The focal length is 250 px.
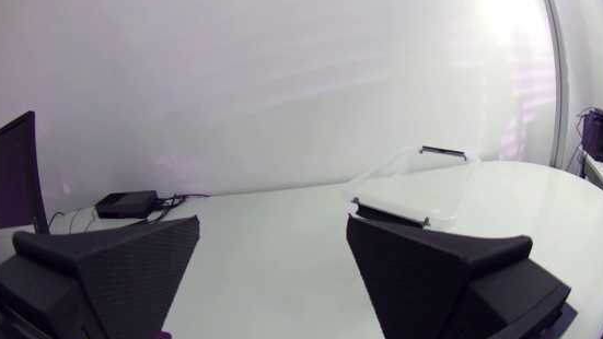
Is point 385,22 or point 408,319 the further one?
point 385,22

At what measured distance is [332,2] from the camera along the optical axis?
0.642m

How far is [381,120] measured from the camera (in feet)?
2.577

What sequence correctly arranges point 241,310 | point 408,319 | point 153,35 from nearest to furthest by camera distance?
point 408,319
point 241,310
point 153,35

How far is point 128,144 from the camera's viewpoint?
759 millimetres

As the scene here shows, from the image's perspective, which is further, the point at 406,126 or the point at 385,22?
the point at 406,126

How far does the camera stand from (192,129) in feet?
2.486

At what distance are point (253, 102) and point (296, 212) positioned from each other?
0.361 m

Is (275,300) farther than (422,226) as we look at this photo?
Yes

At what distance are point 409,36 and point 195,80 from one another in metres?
0.726

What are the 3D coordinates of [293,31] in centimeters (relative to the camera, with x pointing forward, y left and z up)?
(67.1, 1.4, 41.9)

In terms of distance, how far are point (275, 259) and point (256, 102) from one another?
0.477 meters

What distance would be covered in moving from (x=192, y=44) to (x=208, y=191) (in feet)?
1.686

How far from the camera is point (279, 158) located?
81.0 cm

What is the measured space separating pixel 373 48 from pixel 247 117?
0.464m

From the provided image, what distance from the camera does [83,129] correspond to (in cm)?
71.9

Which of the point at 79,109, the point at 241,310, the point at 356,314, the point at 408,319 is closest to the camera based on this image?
the point at 408,319

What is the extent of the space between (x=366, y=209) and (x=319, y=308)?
185 mm

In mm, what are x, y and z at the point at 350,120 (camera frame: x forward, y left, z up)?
(781, -161, 155)

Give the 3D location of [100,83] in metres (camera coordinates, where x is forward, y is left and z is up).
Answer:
(0.665, 0.751, 0.322)

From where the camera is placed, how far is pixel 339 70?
0.724m

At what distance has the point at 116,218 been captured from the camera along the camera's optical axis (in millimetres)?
687

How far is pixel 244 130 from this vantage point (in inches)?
30.38
